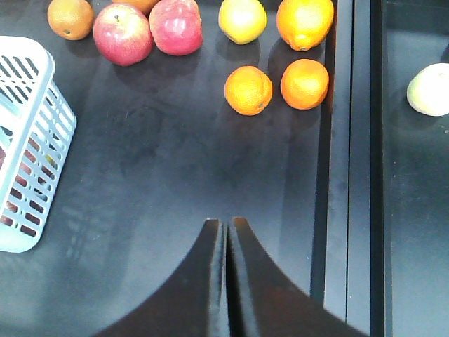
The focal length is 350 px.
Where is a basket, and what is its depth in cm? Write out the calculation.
Pixel: (38, 121)
Endpoints: (37, 43), (37, 241)
Apparent size = 241 - 43 = 198 px
Actual size: about 26.1 cm
Distance from the camera = focal length * actual size / apparent size = 350 * 26.1 / 198 = 46.1 cm
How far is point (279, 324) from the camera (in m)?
0.06
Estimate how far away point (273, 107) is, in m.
0.57
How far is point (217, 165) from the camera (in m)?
0.53
